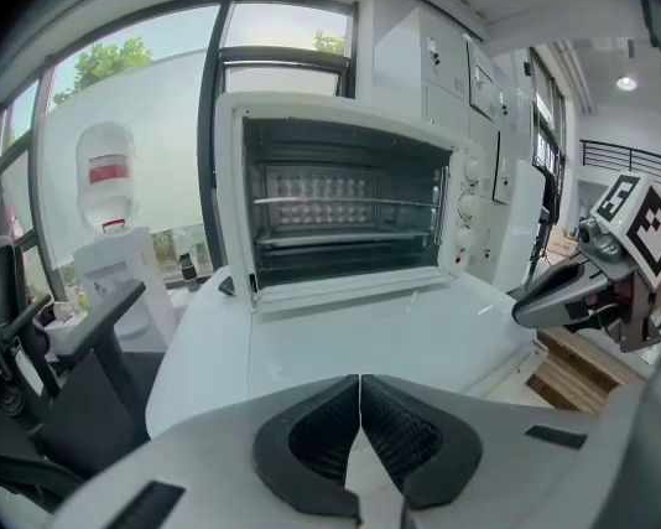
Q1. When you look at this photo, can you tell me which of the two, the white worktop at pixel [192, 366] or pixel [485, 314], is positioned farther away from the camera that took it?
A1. pixel [485, 314]

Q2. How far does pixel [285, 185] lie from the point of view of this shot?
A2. 43 centimeters

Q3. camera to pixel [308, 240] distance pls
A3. 27 centimeters

